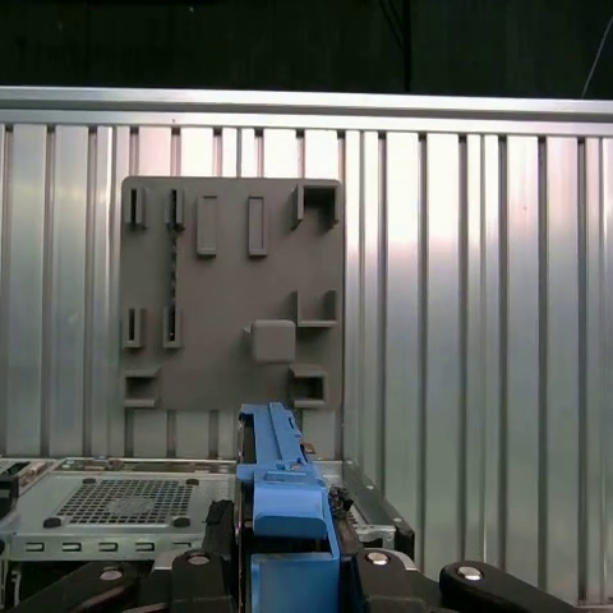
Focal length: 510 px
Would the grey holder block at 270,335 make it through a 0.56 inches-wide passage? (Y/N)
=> N
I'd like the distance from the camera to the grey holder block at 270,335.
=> Maybe 0.334 meters.
